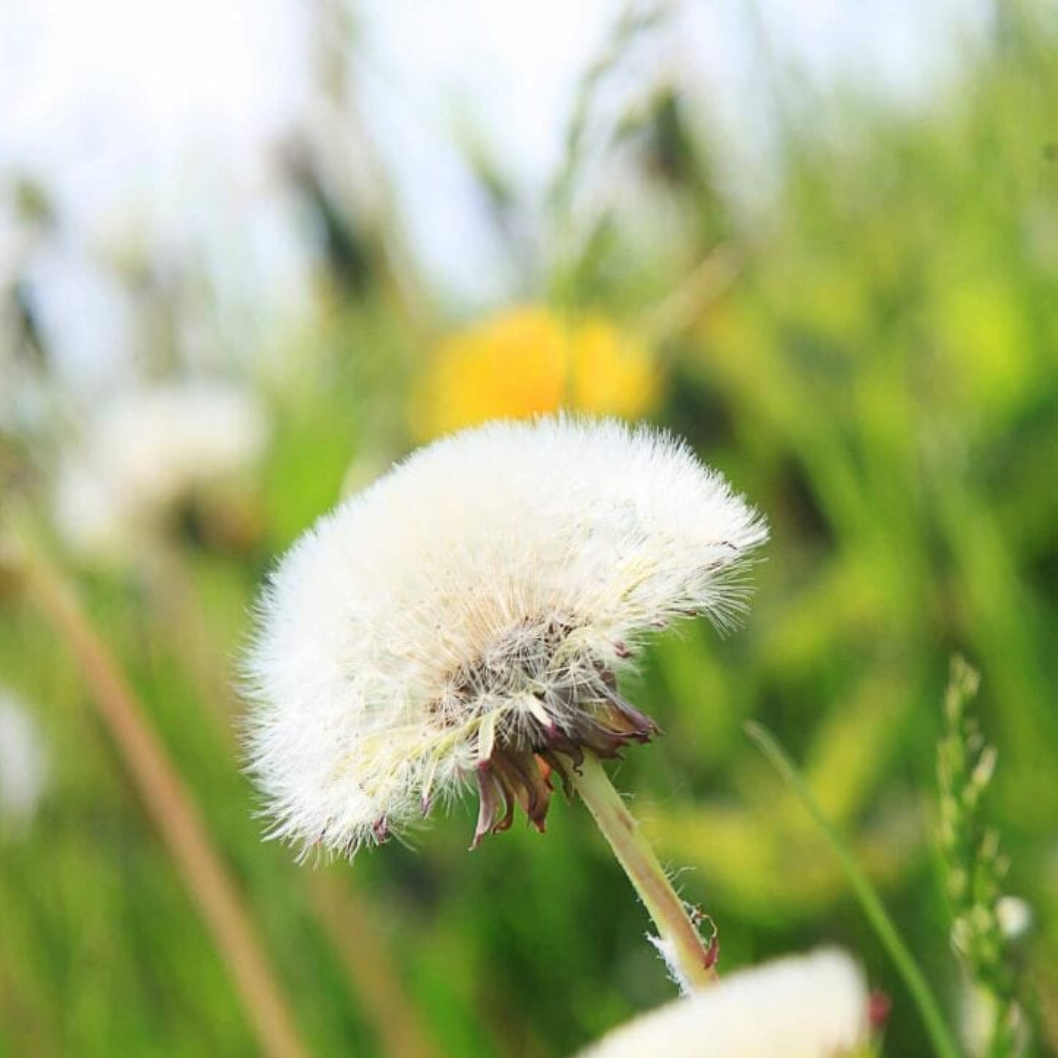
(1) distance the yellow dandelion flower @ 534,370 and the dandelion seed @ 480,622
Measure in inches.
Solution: ~10.2 in
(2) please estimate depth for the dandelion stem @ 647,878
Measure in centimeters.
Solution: Somewhere near 18.0 cm.
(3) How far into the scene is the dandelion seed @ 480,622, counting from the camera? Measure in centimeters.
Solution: The camera is 19.3 cm from the dandelion seed @ 480,622.
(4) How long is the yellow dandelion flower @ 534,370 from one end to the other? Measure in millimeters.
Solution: It measures roughly 38 mm.
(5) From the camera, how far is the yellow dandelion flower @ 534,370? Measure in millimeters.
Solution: Roughly 449 mm from the viewpoint.
